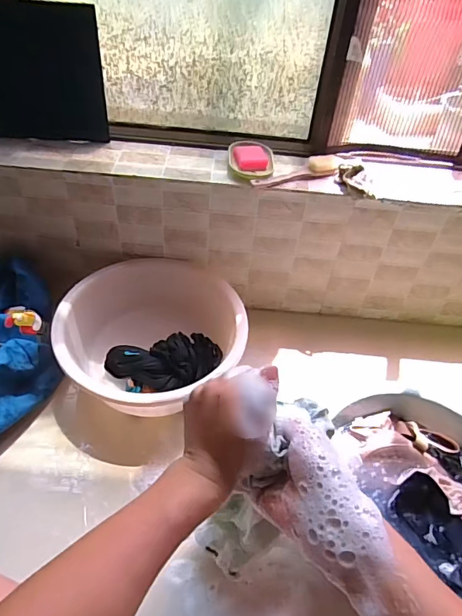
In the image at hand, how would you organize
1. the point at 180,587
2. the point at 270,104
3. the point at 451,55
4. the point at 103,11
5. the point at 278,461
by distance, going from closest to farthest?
1. the point at 278,461
2. the point at 180,587
3. the point at 103,11
4. the point at 270,104
5. the point at 451,55

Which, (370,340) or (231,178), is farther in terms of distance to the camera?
(370,340)

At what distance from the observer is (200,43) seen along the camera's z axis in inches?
34.70

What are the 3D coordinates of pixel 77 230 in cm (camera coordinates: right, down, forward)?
(-34.4, -17.5, 99.3)

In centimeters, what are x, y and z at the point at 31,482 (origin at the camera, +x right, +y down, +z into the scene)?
(-36.5, 31.8, 80.9)

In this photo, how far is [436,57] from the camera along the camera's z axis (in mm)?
1622

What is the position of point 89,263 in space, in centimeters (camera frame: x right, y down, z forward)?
(-34.5, -10.9, 107.9)

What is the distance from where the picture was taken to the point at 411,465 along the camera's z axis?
0.785m

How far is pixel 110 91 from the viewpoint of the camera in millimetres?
953

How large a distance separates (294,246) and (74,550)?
79.5 cm

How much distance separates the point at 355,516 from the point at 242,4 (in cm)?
88.9

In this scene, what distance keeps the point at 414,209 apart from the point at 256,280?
1.245 ft

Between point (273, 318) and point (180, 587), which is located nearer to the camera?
point (180, 587)

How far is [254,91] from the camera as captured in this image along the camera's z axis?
0.938m

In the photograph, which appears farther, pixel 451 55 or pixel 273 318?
pixel 451 55

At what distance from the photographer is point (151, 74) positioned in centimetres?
92.7

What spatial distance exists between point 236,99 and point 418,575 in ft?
2.988

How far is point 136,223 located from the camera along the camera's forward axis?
3.190ft

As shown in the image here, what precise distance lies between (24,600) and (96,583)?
4.2 cm

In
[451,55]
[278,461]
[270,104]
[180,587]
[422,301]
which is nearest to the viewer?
[278,461]

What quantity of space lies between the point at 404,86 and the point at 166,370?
1417 millimetres

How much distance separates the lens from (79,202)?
94.0 centimetres

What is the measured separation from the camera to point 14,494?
2.605 feet
